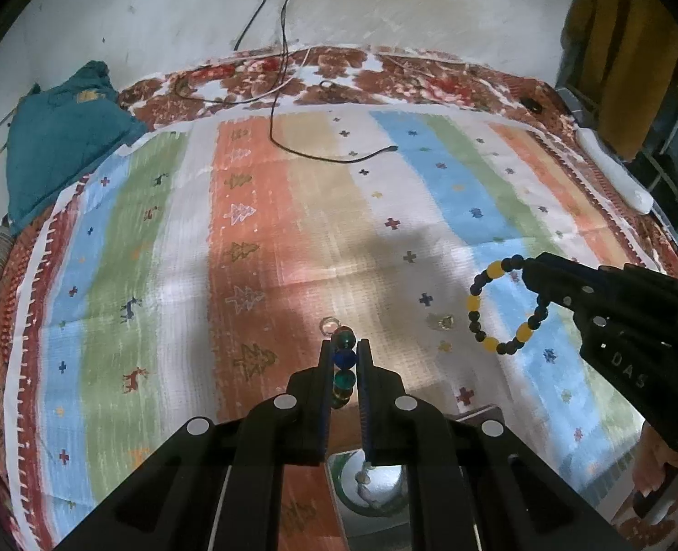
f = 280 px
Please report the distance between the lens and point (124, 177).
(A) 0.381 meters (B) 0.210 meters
A
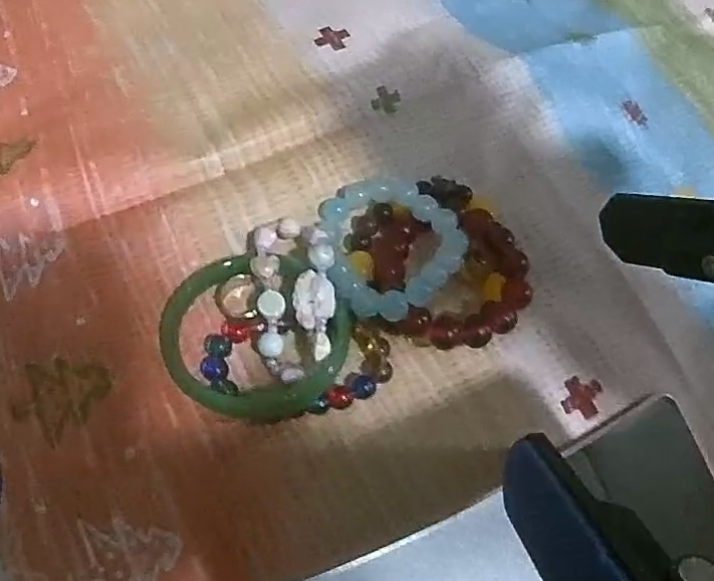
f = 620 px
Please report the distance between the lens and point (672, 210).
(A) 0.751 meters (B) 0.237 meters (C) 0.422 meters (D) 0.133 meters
D
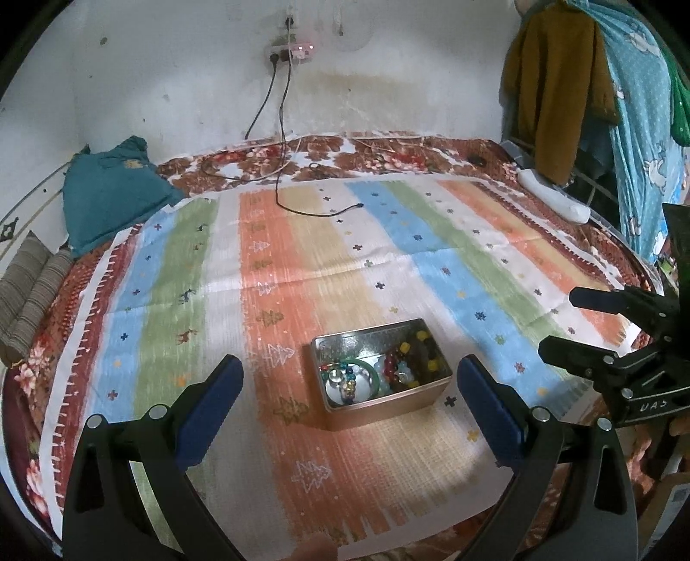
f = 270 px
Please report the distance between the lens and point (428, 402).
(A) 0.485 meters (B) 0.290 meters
B
